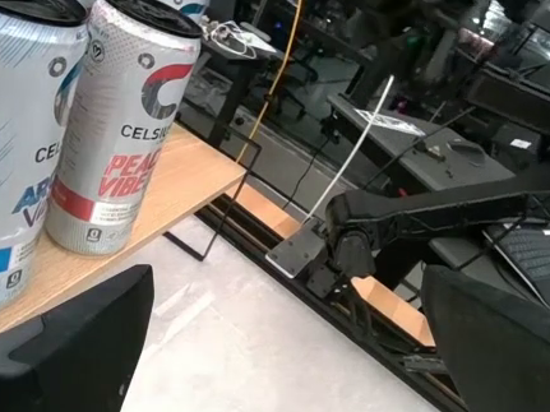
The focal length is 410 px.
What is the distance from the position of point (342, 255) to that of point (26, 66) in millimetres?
425

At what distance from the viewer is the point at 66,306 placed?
0.250 ft

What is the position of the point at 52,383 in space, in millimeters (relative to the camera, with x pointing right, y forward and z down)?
(-34, 61, 28)

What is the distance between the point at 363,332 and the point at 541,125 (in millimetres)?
320

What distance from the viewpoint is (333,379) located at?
489mm

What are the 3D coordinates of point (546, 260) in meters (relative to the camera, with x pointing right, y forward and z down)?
(0.566, 0.895, 0.115)

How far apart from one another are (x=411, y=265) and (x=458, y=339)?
0.801 metres

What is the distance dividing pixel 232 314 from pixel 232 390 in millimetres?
101

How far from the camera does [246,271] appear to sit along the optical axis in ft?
1.878

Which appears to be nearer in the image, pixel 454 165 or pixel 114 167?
pixel 114 167

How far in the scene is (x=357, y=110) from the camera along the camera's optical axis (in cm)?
102.2

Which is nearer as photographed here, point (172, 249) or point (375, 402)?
point (375, 402)

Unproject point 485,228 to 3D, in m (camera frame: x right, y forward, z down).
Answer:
(0.425, 0.863, 0.047)

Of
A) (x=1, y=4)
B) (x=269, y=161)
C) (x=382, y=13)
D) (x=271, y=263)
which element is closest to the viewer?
(x=1, y=4)

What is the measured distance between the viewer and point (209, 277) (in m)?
0.528

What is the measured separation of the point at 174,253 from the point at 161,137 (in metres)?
0.318

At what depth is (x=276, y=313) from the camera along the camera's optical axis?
534 mm

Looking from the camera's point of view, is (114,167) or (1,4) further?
(114,167)

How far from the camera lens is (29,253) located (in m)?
0.200

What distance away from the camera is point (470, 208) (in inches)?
19.66

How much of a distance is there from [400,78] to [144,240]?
303 mm

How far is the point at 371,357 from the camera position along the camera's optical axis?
0.551 m

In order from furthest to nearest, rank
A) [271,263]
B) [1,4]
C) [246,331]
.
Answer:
[271,263], [246,331], [1,4]
